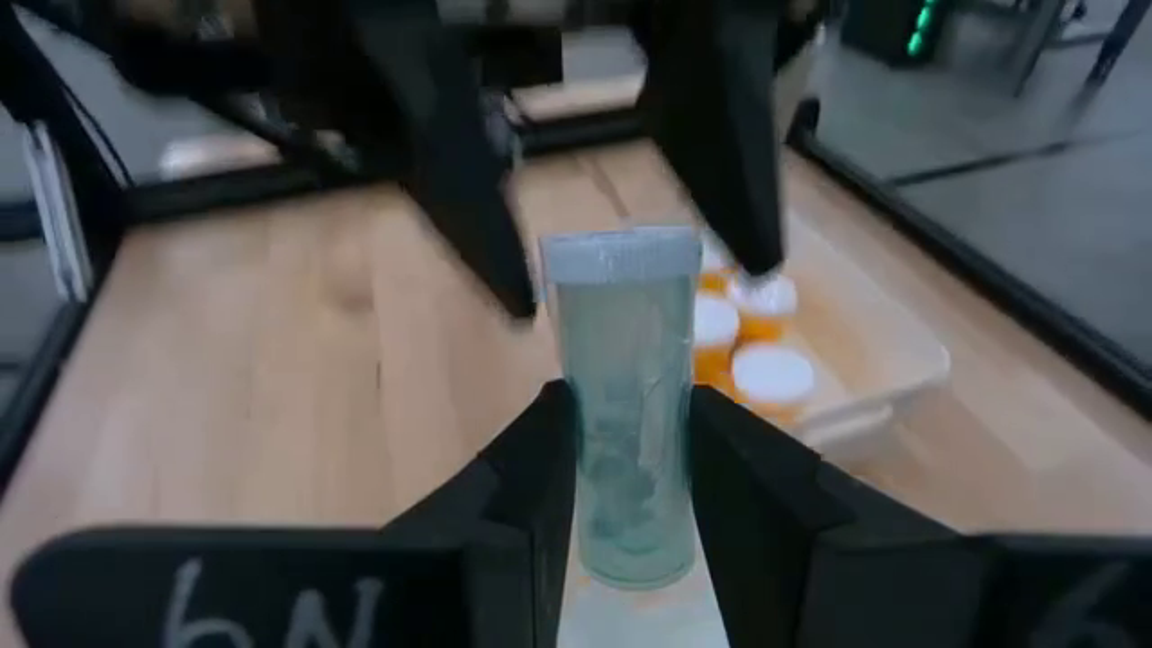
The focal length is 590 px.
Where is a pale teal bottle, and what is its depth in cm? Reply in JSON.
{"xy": [621, 272], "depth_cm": 9.7}
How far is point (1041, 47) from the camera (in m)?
2.66
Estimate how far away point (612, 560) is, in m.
0.11
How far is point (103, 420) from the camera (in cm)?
40.5
